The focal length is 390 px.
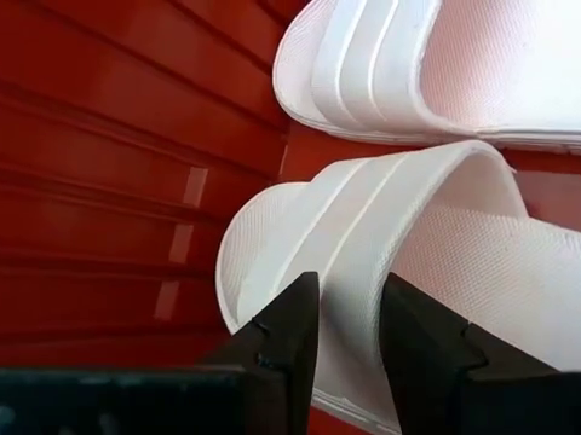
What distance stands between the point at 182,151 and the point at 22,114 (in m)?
0.071

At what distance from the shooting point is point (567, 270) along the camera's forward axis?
5.19 inches

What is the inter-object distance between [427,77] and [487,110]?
0.029 m

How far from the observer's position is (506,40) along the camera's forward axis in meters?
0.158

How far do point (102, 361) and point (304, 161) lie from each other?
0.512ft

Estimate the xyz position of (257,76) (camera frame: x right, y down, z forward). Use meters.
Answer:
(-0.020, -0.084, 0.237)

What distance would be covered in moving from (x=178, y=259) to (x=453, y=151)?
15.6cm

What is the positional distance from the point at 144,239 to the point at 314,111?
11.3 cm

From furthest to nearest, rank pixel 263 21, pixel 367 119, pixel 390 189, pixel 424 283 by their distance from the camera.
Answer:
pixel 263 21 > pixel 367 119 > pixel 424 283 > pixel 390 189

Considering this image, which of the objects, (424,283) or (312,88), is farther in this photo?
(312,88)

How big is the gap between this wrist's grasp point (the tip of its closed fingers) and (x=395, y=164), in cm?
4.5

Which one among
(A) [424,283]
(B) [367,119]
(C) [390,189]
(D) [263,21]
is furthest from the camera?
(D) [263,21]

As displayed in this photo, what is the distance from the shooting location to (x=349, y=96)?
17.6 cm

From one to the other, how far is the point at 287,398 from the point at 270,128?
0.213 m

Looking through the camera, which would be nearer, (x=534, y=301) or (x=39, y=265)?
(x=534, y=301)

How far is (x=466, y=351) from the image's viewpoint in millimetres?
60

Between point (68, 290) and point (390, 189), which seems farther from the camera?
point (68, 290)

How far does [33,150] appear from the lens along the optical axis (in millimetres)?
162

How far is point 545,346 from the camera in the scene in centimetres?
12.8

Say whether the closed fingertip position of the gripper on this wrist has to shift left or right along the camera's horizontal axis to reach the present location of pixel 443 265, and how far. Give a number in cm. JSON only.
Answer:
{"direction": "right", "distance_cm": 4.3}

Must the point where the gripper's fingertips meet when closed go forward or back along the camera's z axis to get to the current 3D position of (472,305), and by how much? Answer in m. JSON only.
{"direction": "forward", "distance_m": 0.033}

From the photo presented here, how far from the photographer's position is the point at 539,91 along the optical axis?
0.146 meters

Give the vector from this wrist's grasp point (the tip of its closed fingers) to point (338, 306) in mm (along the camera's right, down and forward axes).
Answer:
(-4, 4, -4)

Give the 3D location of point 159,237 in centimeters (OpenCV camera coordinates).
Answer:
(-6.8, 1.0, 20.8)

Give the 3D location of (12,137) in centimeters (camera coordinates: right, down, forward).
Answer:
(-10.7, -3.1, 15.7)

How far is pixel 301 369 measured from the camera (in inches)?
2.59

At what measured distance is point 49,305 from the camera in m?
0.175
